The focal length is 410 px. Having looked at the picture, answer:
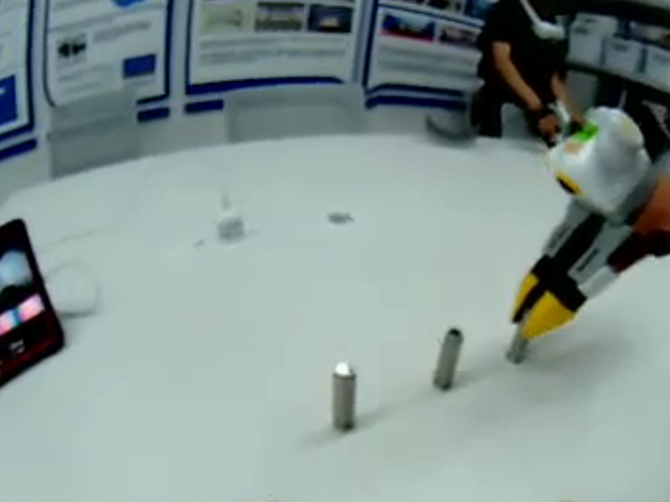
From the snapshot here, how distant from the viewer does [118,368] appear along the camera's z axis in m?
0.33

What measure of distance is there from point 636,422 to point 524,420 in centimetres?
11.6

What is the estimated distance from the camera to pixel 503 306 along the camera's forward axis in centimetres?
42.6

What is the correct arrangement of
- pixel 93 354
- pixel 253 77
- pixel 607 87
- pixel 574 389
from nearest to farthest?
pixel 574 389 → pixel 93 354 → pixel 253 77 → pixel 607 87

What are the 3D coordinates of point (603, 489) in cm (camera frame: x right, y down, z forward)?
(19.2, 17.1, 21.2)

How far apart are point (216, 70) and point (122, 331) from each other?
6.297 feet

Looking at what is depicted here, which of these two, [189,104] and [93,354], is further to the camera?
[189,104]

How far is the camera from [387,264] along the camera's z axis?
1.634ft

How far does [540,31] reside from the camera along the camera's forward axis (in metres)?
1.22

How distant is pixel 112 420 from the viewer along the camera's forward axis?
276 millimetres

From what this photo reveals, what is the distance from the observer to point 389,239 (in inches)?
22.10

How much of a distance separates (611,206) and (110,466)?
0.42 metres

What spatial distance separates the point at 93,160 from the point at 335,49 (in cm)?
138.6

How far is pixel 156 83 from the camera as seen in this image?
6.031ft

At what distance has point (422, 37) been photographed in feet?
7.47

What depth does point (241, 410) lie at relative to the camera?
0.966 ft

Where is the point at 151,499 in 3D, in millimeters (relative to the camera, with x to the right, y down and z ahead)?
(-134, 157, 220)

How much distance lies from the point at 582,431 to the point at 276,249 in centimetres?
40.8

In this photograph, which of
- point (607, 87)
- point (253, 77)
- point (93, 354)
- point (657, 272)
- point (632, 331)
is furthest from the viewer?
point (607, 87)

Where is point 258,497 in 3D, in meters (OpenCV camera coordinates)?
(-0.056, 0.155, 0.228)

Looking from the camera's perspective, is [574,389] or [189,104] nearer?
[574,389]

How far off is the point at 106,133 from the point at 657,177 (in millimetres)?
1962

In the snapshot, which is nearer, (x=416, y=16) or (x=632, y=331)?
(x=632, y=331)
